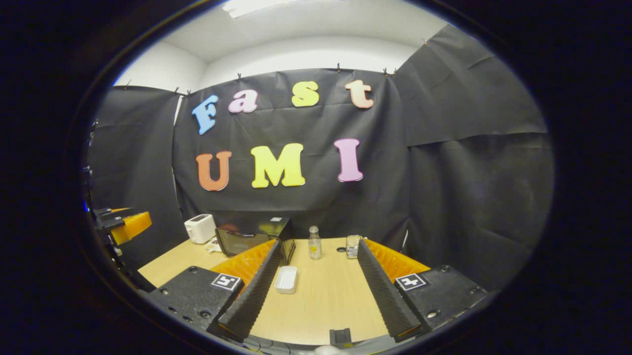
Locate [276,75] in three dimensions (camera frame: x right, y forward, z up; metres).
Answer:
(-0.313, 0.971, 0.975)

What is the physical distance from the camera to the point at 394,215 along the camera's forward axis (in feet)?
3.345

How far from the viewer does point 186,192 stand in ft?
3.346

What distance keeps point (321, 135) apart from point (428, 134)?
705mm

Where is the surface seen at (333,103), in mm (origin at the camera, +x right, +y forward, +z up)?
(128, 993, 639)

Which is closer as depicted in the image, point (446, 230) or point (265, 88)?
point (446, 230)

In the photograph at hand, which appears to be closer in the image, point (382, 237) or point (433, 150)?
point (433, 150)

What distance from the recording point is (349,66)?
3.123 feet

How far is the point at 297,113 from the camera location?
1.014m

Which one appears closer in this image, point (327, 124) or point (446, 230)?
point (446, 230)

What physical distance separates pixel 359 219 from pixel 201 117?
1557 mm

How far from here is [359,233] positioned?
1.046m

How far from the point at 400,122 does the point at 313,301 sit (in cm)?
128.1

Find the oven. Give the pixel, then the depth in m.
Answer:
(249, 240), 0.633 m

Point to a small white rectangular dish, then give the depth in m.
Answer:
(286,279), 0.498 m

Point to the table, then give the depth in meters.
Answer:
(326, 301), 0.395 meters

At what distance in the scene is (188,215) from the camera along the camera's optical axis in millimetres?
1033

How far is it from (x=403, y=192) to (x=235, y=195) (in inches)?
47.22

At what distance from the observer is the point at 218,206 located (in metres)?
1.038

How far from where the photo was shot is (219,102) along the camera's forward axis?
3.170ft

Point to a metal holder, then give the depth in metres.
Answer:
(352, 246), 0.688 metres

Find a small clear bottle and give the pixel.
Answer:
[314, 242]
